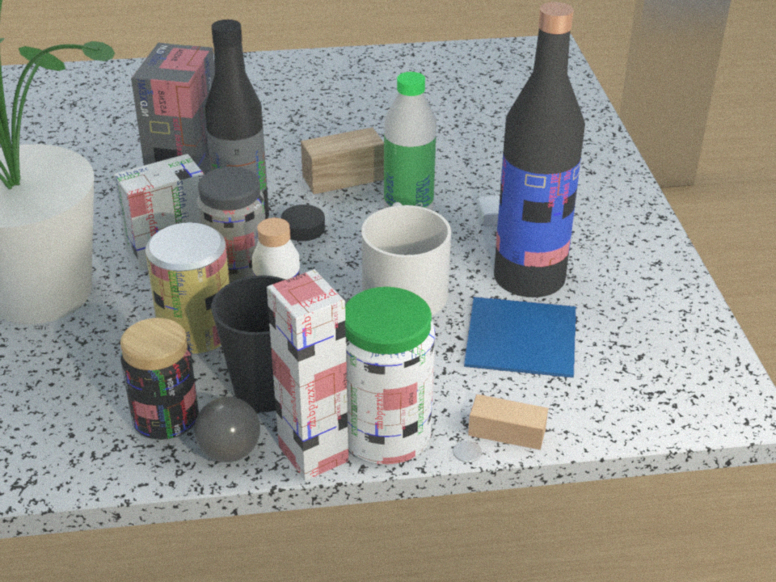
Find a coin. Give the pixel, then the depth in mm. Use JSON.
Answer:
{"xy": [467, 451], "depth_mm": 1026}

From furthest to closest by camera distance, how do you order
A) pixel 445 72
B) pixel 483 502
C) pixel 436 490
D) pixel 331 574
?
pixel 483 502 > pixel 331 574 > pixel 445 72 > pixel 436 490

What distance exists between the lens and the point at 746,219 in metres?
2.530

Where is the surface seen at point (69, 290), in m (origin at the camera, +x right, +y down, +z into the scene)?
(-0.317, 0.000, 1.155)

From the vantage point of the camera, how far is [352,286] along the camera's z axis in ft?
3.983

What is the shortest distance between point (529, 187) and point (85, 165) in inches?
17.21

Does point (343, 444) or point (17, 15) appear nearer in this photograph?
point (343, 444)

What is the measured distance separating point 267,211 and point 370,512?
2.387 ft

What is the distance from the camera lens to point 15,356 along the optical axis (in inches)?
44.27

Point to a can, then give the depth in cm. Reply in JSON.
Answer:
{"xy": [188, 280], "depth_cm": 106.7}

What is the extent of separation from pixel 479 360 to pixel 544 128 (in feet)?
0.748

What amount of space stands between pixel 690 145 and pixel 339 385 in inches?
70.82

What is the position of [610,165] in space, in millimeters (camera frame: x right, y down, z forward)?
(269, -152, 1404)

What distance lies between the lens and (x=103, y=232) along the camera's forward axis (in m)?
1.288

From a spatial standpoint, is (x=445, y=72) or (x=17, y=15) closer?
(x=445, y=72)

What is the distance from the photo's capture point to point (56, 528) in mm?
986

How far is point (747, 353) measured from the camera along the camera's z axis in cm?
113.4

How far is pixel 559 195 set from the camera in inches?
44.37

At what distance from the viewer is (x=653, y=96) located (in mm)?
2472
